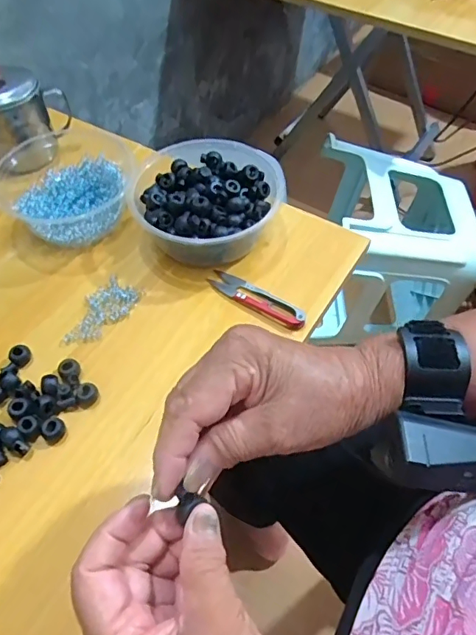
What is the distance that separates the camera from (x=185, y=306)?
46.0cm

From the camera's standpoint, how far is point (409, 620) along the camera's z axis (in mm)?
235

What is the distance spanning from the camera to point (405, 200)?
1.27 metres

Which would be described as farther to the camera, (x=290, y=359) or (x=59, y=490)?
(x=59, y=490)

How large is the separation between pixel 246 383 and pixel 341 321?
0.77 meters

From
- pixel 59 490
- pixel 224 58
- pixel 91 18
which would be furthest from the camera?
pixel 224 58

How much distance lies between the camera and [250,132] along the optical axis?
130.8 centimetres

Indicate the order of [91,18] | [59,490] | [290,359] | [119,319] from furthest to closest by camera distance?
[91,18] → [119,319] → [59,490] → [290,359]

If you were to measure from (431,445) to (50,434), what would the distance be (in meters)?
0.27

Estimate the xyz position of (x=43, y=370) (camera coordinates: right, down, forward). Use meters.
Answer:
(-0.162, 0.044, 0.418)

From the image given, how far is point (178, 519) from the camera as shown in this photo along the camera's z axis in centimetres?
26.8

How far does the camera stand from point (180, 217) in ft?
1.45

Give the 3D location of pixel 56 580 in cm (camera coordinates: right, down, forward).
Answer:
(-12.2, 17.7, 33.8)

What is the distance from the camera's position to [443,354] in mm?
271

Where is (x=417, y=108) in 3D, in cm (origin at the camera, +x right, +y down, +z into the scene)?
(45.4, -52.9, 127.4)

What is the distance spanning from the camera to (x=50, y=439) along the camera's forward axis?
385mm

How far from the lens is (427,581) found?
0.785 ft

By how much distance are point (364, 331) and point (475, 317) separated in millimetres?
701

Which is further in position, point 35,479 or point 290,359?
point 35,479

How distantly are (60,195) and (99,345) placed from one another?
7.00 inches

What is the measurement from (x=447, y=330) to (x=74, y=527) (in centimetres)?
28.2

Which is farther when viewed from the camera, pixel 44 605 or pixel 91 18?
pixel 91 18

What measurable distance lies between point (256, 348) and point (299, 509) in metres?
0.24
